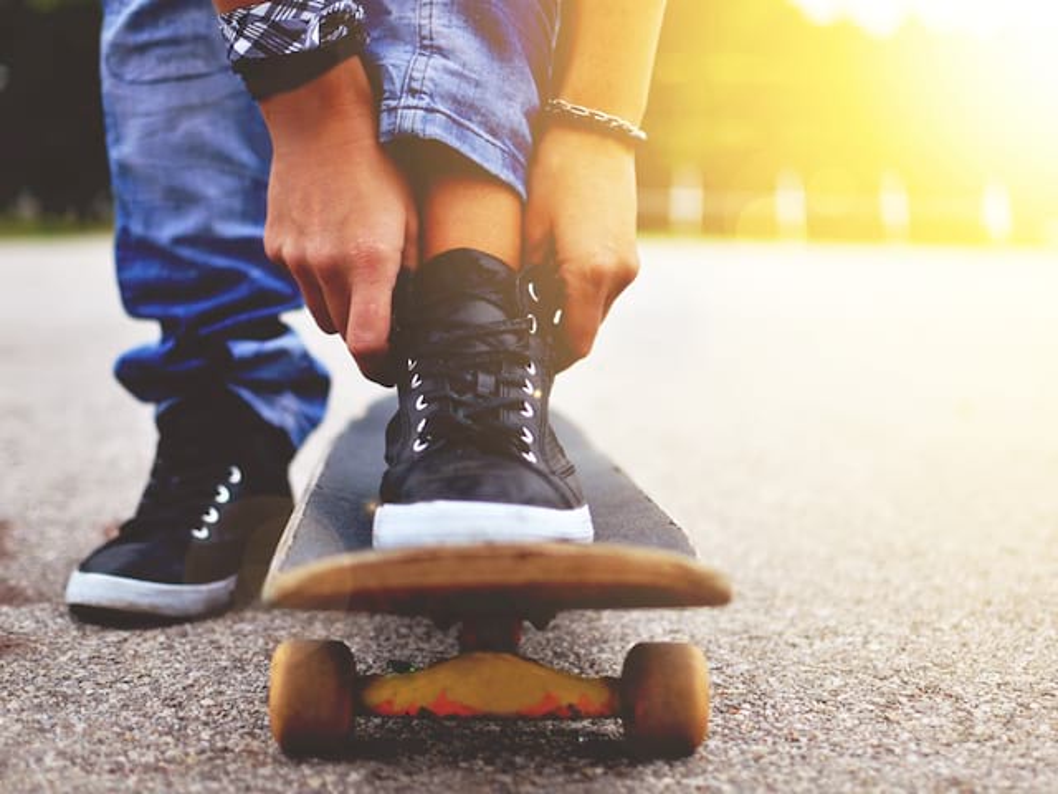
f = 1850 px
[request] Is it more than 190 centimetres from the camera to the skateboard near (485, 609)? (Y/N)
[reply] N
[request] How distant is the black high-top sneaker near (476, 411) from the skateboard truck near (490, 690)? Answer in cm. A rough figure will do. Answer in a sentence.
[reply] The segment joining the skateboard truck near (490, 690) and the black high-top sneaker near (476, 411) has a length of 14 centimetres.
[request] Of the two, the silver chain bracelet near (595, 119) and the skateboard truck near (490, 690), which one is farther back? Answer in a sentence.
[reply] Seen from the camera, of the silver chain bracelet near (595, 119) and the skateboard truck near (490, 690) the further one is the silver chain bracelet.
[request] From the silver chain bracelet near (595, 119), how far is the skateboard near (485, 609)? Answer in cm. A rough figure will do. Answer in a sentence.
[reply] distance from the silver chain bracelet near (595, 119) to the skateboard near (485, 609) is roughly 29 centimetres
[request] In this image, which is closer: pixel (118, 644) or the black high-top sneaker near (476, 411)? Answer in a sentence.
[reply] Looking at pixel (118, 644) and the black high-top sneaker near (476, 411), the camera sits closer to the black high-top sneaker near (476, 411).
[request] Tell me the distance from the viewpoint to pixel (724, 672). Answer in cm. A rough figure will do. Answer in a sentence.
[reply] Pixel (724, 672) has a depth from the camera of 103 centimetres.
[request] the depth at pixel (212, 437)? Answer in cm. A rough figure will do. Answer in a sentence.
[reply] Looking through the camera, pixel (212, 437) is about 118 centimetres away.
